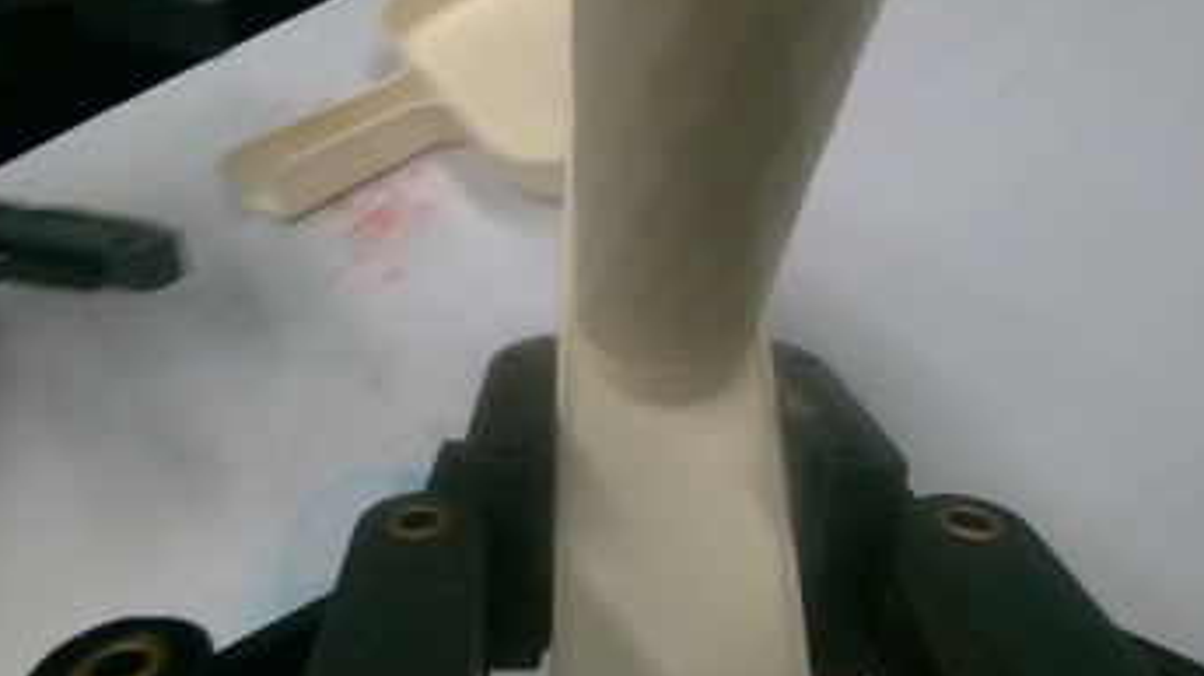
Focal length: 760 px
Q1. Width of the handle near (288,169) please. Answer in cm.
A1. 3.2cm

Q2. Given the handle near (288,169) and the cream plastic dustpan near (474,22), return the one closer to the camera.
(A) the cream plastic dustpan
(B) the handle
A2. B

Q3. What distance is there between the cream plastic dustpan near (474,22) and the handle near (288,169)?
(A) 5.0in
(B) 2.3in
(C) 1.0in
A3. A

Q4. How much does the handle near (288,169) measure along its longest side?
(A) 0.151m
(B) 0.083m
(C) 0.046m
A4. B

